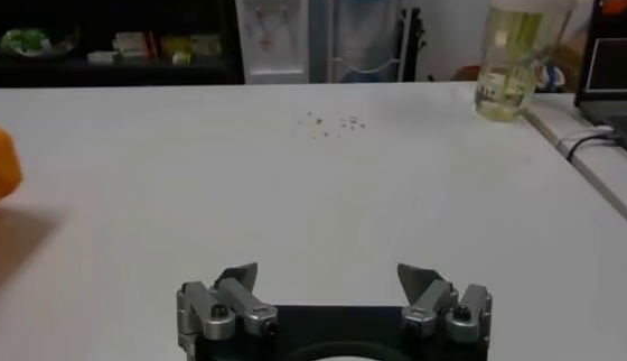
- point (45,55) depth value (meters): 1.71
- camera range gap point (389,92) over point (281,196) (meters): 0.24
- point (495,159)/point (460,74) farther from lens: point (460,74)
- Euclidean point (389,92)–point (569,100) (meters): 0.31
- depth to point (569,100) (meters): 0.63
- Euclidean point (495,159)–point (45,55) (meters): 2.02
